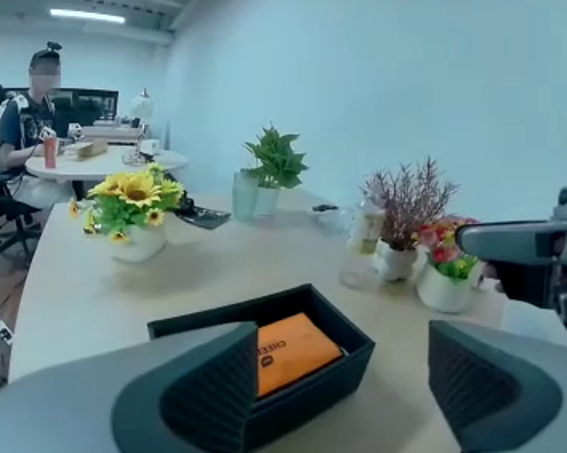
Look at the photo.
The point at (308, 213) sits 89.6cm from the camera.
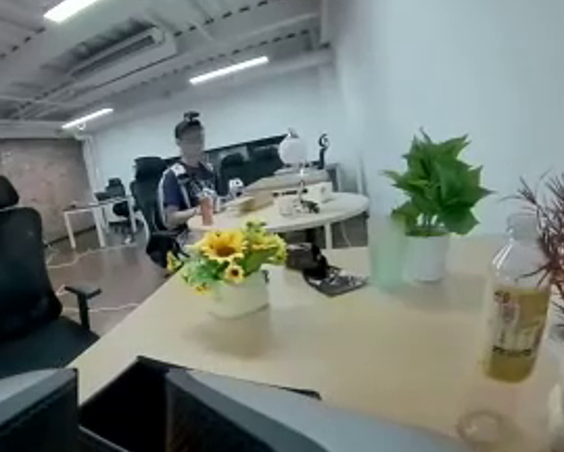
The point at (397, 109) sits 219.6cm from the camera.
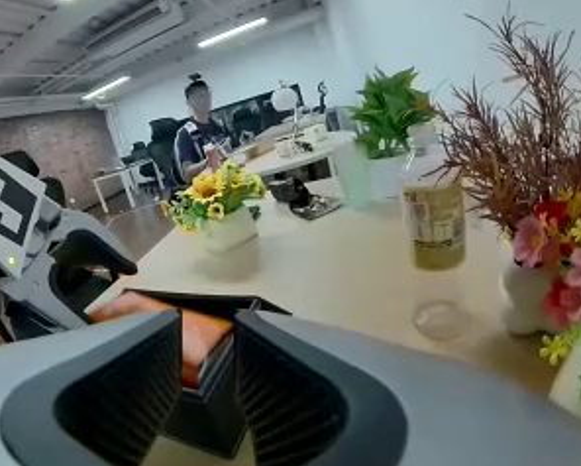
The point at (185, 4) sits 331.9cm from the camera.
